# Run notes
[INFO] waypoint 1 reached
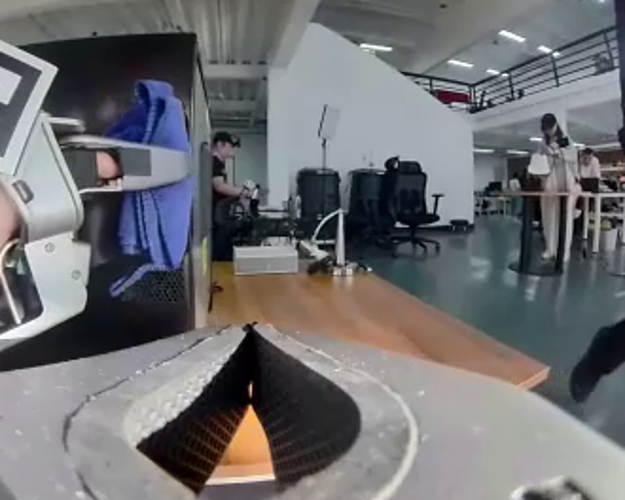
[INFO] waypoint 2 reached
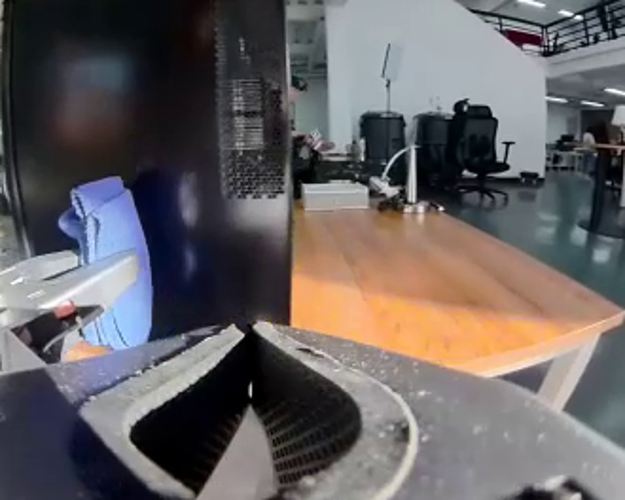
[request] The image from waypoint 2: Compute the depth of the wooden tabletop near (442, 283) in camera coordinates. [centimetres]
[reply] Looks like 59 centimetres.
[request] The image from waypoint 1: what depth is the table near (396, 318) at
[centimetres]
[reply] The table near (396, 318) sits about 80 centimetres away.
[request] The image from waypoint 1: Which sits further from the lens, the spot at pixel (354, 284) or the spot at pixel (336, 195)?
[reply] The spot at pixel (336, 195), I'd say.
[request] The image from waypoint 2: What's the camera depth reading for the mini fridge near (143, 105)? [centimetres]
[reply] The camera is 23 centimetres from the mini fridge near (143, 105).
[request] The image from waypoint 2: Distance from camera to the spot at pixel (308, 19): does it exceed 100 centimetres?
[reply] yes
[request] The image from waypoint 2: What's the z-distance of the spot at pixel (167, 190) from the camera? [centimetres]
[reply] Depth: 26 centimetres.
